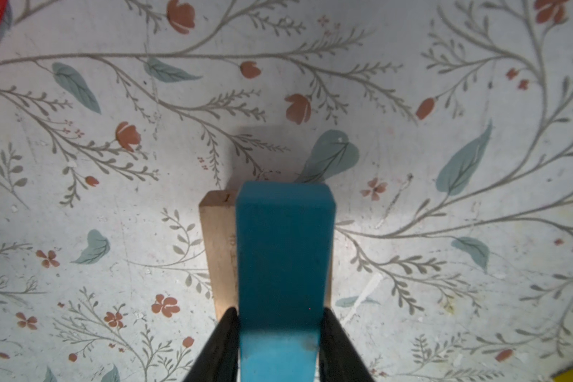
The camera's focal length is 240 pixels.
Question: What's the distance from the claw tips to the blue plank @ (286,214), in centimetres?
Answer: The blue plank @ (286,214) is 4.8 centimetres away.

